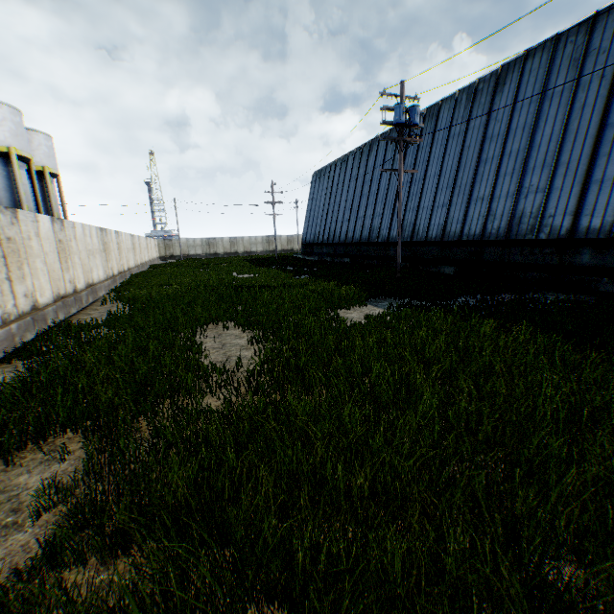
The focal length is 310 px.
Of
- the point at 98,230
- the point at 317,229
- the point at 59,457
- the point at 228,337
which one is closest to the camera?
the point at 59,457

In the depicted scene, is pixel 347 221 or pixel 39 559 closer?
pixel 39 559

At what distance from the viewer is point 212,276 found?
2080cm

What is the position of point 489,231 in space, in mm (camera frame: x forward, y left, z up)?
(16688, -9934, 4094)

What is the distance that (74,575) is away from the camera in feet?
8.20

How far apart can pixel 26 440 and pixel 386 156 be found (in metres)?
28.9

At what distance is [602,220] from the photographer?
40.0ft

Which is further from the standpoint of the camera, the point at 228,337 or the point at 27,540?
the point at 228,337

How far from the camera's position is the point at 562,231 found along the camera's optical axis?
530 inches

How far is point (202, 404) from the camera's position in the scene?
5086 mm

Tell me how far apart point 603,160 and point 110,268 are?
24935 mm

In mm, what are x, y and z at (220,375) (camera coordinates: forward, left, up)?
(5520, 1561, -1233)

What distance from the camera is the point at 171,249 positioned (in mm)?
53062

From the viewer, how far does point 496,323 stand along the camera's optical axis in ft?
23.4

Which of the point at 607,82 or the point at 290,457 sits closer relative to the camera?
the point at 290,457

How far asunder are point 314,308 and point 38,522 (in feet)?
27.0

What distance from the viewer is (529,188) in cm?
1501

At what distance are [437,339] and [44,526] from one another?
681 cm

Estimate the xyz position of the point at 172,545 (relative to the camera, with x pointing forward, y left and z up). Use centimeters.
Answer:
(251, 110, -195)

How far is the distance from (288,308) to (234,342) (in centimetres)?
314

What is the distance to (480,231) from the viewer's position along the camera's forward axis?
1723 cm

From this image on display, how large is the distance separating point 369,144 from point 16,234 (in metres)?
28.2

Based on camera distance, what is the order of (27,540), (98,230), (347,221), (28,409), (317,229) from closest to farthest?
1. (27,540)
2. (28,409)
3. (98,230)
4. (347,221)
5. (317,229)
